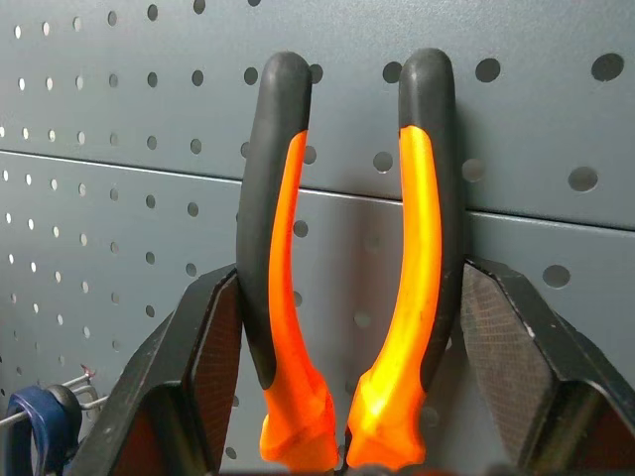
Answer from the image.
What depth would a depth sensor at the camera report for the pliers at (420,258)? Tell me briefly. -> 8.6 centimetres or so.
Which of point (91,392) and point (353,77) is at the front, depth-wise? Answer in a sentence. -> That's point (353,77).
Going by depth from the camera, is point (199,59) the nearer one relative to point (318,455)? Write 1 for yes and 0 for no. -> 0
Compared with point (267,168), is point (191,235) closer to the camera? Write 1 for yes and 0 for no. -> 0
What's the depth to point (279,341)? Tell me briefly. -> Depth: 8.6 centimetres.
